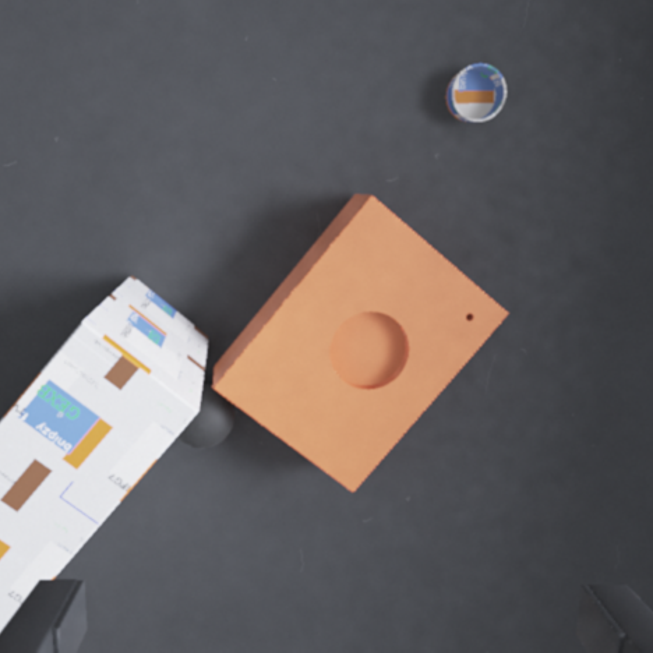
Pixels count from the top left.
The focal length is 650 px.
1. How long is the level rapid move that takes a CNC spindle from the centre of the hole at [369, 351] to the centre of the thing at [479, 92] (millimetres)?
161 millimetres
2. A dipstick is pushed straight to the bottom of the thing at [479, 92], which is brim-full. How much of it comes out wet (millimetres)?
11 millimetres
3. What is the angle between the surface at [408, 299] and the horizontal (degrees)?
0 deg
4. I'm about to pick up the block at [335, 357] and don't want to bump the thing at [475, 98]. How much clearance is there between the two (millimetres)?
73 millimetres
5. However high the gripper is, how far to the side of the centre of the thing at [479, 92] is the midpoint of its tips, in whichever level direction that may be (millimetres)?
191 millimetres
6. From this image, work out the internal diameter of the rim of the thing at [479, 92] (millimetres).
30 millimetres
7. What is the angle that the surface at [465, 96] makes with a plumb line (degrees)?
90 deg
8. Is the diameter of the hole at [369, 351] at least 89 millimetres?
no
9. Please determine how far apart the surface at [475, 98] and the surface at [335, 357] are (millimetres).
178 millimetres
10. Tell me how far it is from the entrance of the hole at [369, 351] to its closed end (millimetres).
8 millimetres
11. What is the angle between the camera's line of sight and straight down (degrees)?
15 deg
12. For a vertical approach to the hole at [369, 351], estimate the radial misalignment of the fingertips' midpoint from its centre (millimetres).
59 millimetres
